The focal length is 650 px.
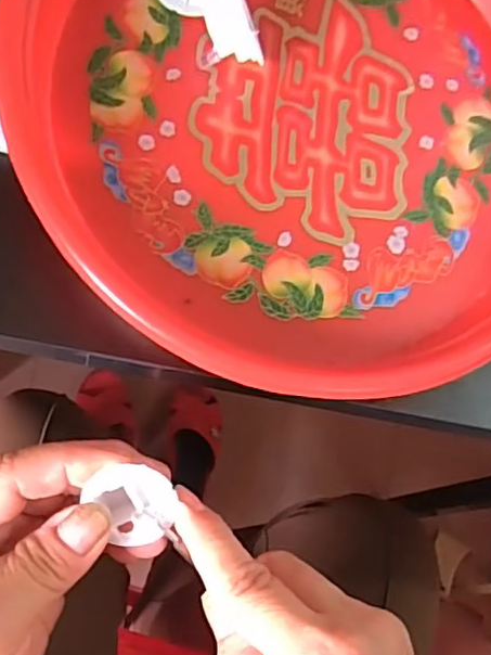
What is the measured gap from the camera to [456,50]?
0.335 metres

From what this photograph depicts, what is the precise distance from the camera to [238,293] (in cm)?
26.8

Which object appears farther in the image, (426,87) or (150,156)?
(426,87)

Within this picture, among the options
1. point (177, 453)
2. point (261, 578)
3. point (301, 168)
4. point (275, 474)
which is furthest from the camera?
point (275, 474)

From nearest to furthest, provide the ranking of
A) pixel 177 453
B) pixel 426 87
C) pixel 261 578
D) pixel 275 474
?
pixel 261 578 < pixel 426 87 < pixel 177 453 < pixel 275 474

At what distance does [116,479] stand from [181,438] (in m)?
0.722

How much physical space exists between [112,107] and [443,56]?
0.150 metres

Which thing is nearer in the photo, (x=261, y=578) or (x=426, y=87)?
(x=261, y=578)

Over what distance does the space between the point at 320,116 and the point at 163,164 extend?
72 mm

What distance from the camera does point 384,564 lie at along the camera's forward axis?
0.432m

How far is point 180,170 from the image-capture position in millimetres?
278

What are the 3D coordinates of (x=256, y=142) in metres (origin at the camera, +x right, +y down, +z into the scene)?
(0.002, -0.071, 0.291)

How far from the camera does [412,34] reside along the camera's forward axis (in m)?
0.331

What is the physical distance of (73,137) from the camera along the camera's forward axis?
270mm

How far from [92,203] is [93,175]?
0.041 ft

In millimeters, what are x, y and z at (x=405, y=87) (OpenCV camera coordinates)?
(65, -97, 320)

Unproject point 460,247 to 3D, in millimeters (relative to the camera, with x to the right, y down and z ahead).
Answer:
(88, -29, 302)

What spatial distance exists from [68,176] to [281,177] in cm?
8.6

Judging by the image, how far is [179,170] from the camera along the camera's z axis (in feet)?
0.910

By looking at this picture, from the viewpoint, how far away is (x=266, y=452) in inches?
52.35

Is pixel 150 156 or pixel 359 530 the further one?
pixel 359 530

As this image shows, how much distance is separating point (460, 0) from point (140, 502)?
0.267 metres

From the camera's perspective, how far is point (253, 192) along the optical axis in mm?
284
